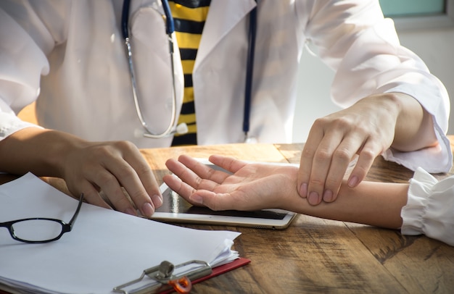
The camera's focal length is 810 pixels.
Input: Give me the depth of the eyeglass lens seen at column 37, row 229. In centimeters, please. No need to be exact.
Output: 97 centimeters
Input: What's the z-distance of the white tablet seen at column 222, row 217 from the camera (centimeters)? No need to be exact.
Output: 104 centimeters
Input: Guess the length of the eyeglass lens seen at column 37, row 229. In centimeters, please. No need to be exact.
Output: 6 centimeters
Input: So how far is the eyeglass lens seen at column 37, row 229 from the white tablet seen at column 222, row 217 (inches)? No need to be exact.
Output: 9 inches
